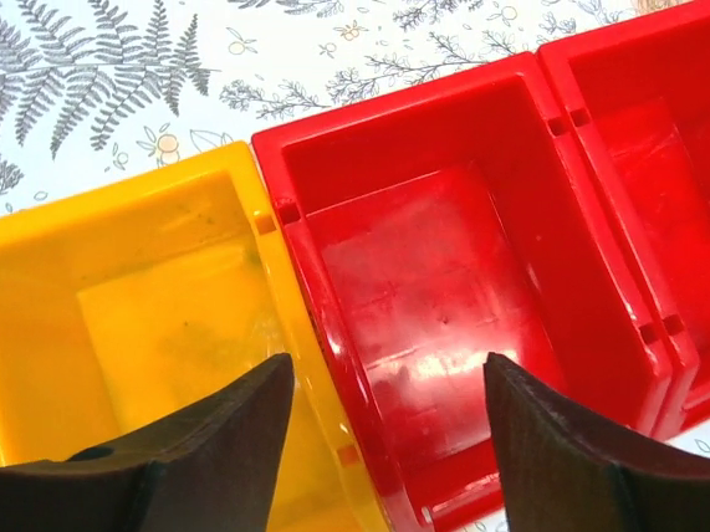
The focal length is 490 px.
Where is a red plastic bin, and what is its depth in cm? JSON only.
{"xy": [450, 239], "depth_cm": 26.3}
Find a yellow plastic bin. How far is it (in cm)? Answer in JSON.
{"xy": [144, 288], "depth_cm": 24.6}
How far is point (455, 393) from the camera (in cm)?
25.2
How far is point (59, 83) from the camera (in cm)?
25.9
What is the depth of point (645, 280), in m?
0.184
